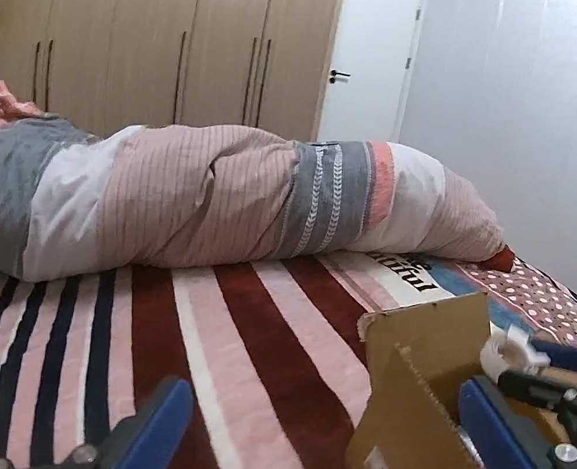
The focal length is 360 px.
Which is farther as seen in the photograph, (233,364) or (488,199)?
(488,199)

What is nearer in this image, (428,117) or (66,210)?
(66,210)

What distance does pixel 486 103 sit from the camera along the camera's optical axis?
6.883ft

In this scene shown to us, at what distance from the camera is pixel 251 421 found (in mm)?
340

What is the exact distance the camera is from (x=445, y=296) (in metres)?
0.63

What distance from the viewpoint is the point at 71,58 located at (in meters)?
1.52

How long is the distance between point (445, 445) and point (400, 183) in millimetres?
542

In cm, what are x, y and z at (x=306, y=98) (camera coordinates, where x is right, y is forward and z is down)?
(9.7, 212.8, -85.7)

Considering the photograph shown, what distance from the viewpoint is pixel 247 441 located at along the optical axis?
1.032 ft

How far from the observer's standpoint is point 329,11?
190.6cm

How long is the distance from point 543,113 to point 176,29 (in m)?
2.17

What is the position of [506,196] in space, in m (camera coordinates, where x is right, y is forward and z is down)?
(1.407, 2.007, -0.291)

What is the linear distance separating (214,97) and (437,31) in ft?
6.41

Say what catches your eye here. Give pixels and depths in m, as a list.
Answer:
- door [375, 49]: 2.637 m
- striped blanket [241, 351]: 0.445 m
- rolled striped duvet [189, 200]: 0.555 m
- wardrobe [165, 14]: 1.614 m

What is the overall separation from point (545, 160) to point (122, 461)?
91.23 inches

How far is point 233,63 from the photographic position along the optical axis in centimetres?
187.7

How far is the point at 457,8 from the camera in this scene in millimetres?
2215

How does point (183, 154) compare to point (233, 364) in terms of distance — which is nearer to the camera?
point (233, 364)
